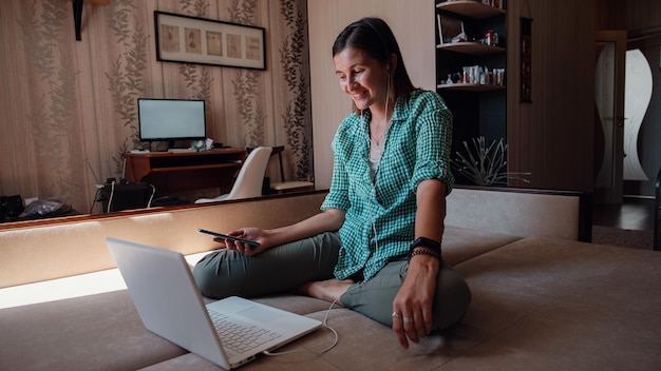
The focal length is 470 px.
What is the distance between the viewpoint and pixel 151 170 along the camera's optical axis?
145 inches

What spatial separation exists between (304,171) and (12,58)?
2915mm

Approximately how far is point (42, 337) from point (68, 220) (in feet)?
1.92

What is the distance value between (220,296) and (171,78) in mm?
3403

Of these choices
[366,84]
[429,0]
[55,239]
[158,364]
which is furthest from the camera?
[429,0]

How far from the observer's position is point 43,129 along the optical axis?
3615mm

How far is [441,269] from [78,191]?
3.63m

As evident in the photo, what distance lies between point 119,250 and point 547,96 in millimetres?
4020

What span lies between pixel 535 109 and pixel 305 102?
2451 mm

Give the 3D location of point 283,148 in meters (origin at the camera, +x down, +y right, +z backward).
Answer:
(-0.38, -0.47, -4.73)

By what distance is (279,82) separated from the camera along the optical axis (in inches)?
199

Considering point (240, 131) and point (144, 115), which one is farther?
point (240, 131)

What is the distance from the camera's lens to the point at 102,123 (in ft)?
12.8

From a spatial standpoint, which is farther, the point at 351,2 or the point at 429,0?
the point at 351,2

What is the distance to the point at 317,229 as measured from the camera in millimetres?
1478

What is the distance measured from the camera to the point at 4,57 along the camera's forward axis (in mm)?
3416

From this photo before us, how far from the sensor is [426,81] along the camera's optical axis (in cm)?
359

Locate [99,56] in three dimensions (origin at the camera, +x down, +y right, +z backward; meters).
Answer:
(-1.06, -1.89, -3.84)

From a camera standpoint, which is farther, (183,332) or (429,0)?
(429,0)

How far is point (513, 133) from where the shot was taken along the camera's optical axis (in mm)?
3742

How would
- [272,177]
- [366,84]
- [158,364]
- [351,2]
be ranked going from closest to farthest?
1. [158,364]
2. [366,84]
3. [351,2]
4. [272,177]

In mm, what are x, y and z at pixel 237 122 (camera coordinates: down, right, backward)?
(-632, -940, -4715)

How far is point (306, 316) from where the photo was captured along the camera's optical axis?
1125 millimetres
